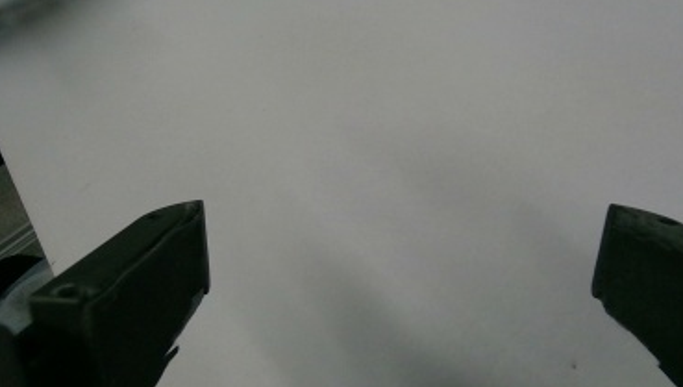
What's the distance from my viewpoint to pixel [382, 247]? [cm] Looks like 17 cm.
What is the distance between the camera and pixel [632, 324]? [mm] About 75 mm from the camera.
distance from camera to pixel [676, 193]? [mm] I'd estimate 145 mm.
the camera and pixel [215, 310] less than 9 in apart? Yep.
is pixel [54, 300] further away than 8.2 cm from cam Nope.
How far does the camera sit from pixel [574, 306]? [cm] I'd say 13 cm.
